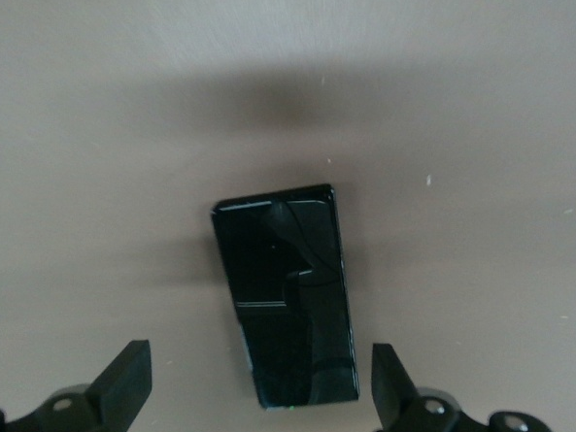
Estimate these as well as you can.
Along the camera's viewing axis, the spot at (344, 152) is 0.203 m out.
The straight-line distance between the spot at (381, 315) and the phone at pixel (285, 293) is 0.068 m.
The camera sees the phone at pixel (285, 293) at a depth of 0.225 m.
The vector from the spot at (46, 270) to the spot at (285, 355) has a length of 0.157 m.
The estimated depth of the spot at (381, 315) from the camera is 0.245 m.
